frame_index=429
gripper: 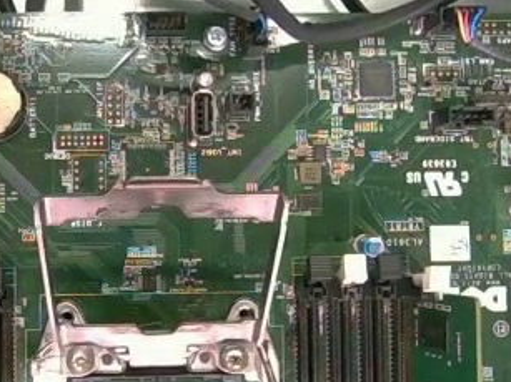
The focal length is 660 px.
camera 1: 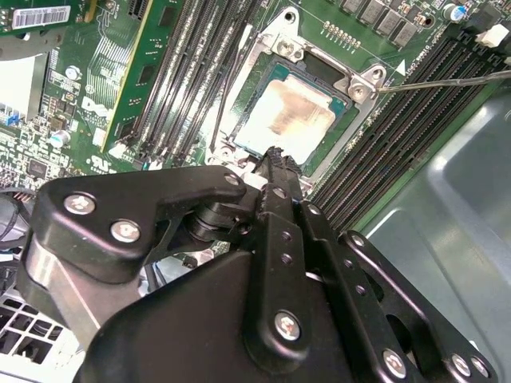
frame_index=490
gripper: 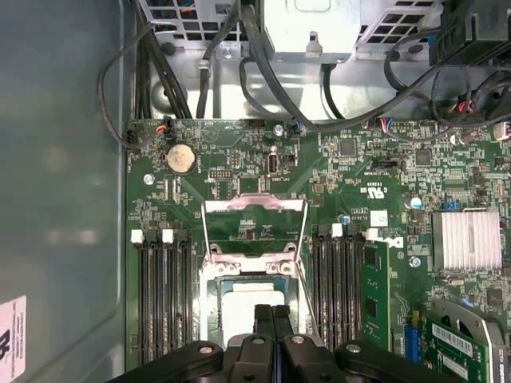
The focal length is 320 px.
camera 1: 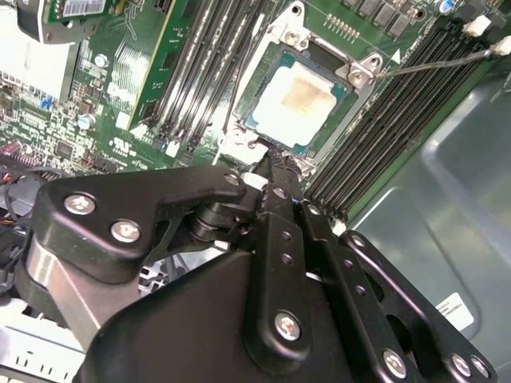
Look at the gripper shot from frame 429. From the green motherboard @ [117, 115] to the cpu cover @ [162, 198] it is 0.03 metres.
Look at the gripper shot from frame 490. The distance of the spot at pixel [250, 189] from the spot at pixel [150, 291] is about 0.10 metres.
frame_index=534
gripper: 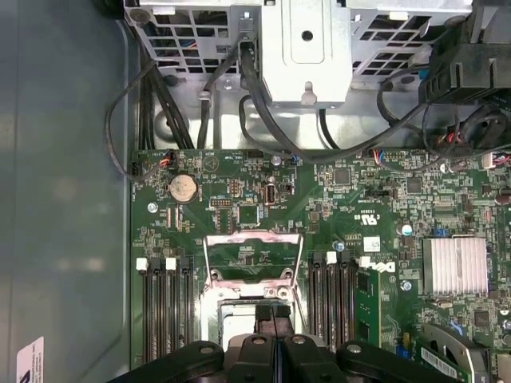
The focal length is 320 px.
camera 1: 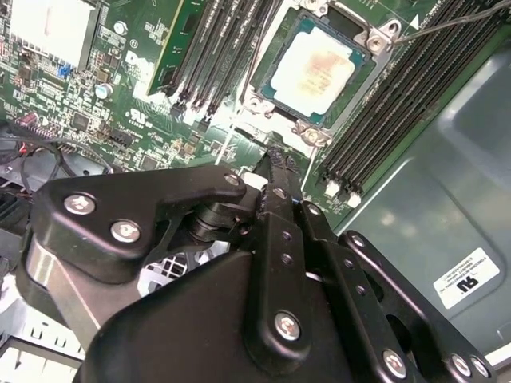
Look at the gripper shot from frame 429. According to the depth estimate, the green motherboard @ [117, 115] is 0.20 metres from the camera.
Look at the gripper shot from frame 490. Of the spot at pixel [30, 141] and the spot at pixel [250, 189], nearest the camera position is the spot at pixel [30, 141].
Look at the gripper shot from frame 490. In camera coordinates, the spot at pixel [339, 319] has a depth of 0.23 metres.
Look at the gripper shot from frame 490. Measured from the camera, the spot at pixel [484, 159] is 0.24 metres away.
